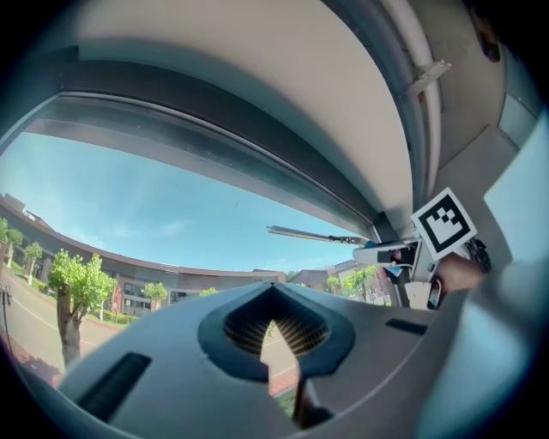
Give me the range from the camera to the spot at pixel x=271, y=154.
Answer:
approx. 32.6cm
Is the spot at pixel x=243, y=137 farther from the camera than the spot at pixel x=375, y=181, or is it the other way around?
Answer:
the spot at pixel x=375, y=181
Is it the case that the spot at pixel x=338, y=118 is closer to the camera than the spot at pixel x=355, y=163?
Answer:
yep
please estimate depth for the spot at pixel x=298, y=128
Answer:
approx. 31.5cm
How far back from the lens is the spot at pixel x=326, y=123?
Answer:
approx. 29.7cm
